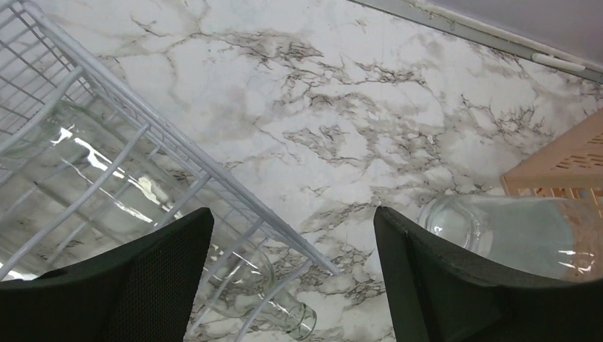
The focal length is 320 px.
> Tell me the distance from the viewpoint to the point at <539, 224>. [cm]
26.5 centimeters
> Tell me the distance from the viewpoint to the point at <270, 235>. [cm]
31.7 centimeters
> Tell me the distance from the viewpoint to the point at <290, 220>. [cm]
32.7 centimeters
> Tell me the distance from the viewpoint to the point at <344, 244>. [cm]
34.7 centimeters
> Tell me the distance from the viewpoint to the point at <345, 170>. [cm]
35.2 centimeters
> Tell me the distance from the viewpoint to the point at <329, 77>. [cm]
35.2 centimeters
